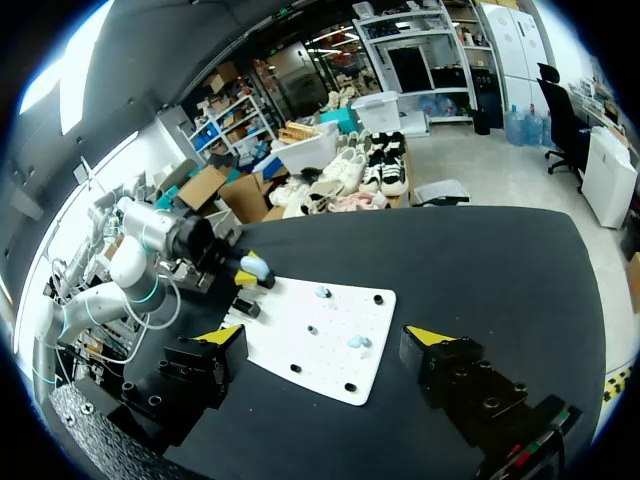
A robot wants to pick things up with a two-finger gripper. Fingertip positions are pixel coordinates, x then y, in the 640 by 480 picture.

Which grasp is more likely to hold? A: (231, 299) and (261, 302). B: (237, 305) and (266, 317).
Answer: B

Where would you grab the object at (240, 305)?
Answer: [[249, 321], [259, 302]]

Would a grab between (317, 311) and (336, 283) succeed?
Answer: Yes

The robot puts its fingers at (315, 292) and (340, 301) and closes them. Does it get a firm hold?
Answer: Yes

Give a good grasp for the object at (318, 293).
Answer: [[316, 298], [337, 296]]

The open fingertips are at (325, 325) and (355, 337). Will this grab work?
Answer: No

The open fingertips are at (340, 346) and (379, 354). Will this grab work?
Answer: Yes

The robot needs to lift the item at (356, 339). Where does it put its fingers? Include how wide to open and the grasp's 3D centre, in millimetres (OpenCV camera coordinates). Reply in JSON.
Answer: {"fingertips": [[342, 341], [378, 356]], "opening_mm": 52, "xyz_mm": [42, 118, 233]}

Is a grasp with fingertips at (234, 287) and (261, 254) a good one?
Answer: Yes

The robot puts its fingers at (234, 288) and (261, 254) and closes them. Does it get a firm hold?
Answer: Yes

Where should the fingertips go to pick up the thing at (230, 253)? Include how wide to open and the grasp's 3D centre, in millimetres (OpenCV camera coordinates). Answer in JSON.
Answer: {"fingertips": [[233, 289], [260, 252]], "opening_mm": 88, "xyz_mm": [-143, 36, 371]}

